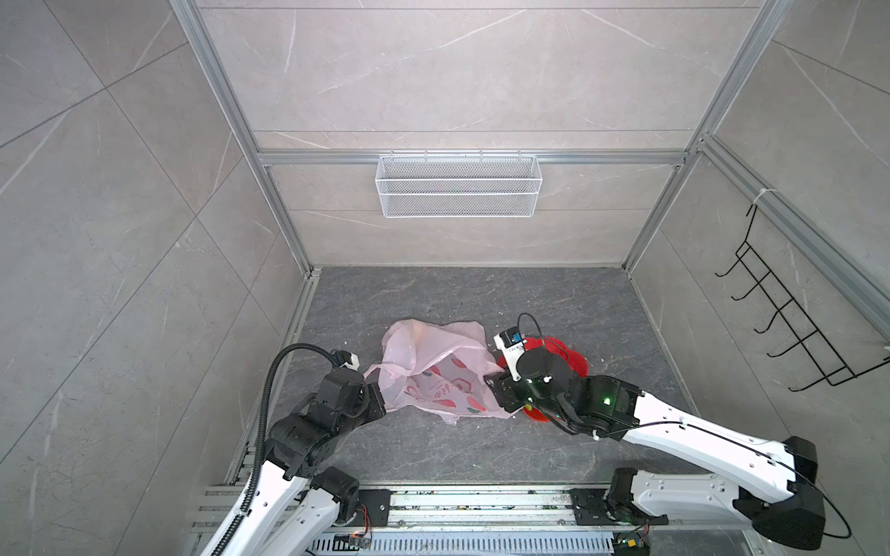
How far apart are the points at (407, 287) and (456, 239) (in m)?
0.241
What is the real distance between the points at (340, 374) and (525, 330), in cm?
66.0
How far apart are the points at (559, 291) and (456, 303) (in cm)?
36.5
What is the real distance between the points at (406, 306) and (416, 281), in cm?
11.0
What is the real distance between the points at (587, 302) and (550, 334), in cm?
19.8
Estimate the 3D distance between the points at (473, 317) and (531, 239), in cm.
34.9
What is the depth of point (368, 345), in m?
1.026
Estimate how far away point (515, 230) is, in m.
1.144
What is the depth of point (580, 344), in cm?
103.0
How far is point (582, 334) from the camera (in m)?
1.053
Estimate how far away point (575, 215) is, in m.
1.109
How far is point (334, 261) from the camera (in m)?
1.256
